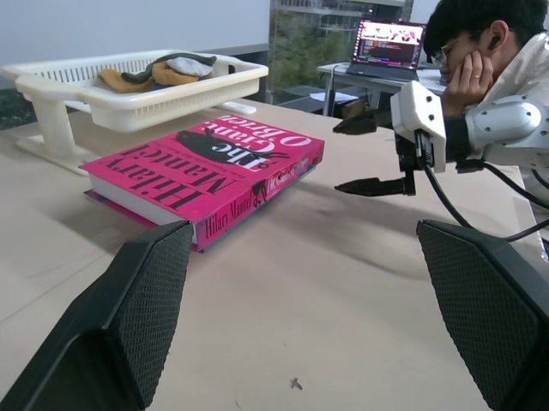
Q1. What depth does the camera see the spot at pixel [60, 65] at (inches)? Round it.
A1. 22

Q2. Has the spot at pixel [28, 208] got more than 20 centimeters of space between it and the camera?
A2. Yes.

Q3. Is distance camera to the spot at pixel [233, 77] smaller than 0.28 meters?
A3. No.

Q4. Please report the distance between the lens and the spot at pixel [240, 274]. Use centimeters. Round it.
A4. 31

